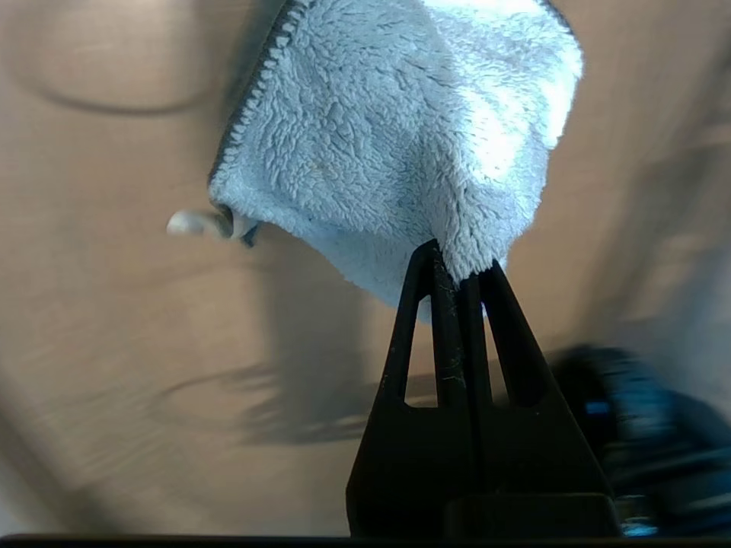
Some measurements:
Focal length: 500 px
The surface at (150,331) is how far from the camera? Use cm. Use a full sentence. Looking through the camera, the surface at (150,331) is about 45.2 cm away.
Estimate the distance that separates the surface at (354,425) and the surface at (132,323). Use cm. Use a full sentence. Measured in 3D, the distance from the surface at (354,425) to the surface at (132,323) is 27.7 cm.
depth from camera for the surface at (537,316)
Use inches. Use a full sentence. In camera coordinates, the surface at (537,316) has a depth of 21.0 in.
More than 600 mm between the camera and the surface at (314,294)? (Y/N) N
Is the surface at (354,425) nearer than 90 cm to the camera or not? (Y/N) Y
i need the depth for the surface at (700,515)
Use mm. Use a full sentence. In this image, the depth of the surface at (700,515) is roughly 382 mm.
